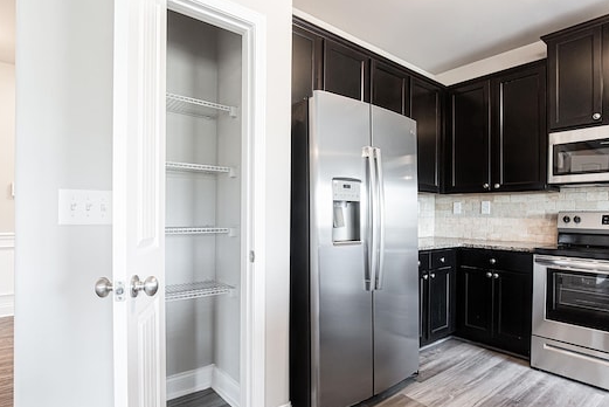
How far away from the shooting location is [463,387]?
2435mm

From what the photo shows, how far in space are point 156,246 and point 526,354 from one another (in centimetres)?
297

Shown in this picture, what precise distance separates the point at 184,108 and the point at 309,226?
3.82ft

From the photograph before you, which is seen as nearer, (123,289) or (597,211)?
(123,289)

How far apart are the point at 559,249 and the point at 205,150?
275 centimetres

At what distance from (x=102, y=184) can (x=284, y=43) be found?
4.05 feet

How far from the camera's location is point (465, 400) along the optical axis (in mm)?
2267

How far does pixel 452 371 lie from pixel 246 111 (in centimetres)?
242

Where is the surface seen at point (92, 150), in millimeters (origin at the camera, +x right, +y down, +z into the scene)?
(-873, -220, 1538)

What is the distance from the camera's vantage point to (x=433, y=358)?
2946mm

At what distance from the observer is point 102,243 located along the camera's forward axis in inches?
61.4

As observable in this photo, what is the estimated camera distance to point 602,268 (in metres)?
2.38

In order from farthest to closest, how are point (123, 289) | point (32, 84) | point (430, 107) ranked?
point (430, 107)
point (32, 84)
point (123, 289)

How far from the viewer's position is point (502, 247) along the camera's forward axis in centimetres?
298

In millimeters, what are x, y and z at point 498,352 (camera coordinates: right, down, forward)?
(1700, 1304, 3035)

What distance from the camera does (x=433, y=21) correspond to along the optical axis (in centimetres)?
306

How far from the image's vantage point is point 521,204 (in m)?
3.37

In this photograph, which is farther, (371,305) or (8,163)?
(8,163)

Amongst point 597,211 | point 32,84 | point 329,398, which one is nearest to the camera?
point 32,84

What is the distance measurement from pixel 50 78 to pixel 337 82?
180 cm

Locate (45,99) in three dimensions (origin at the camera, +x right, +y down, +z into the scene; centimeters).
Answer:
(-101, -40, 146)

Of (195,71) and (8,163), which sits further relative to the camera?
(8,163)

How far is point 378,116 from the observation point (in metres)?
2.29
